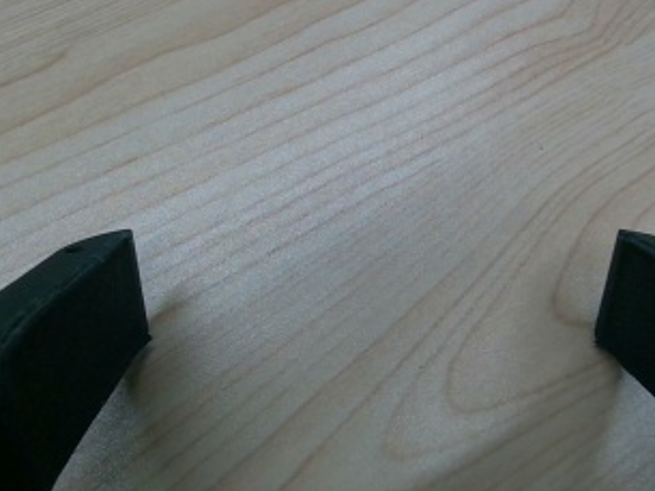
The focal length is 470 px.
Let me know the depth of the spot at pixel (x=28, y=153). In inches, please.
~4.5 inches
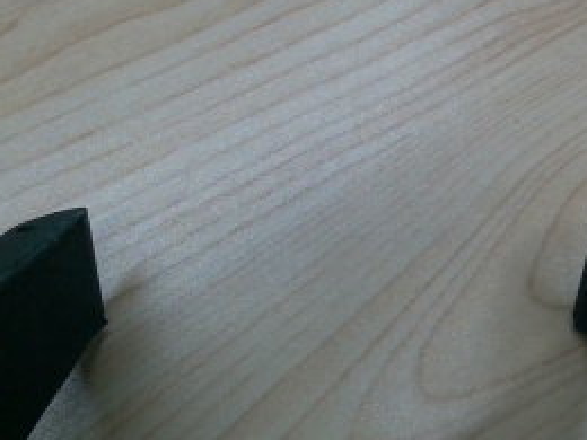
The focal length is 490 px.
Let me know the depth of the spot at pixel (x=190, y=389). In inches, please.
~3.6 inches
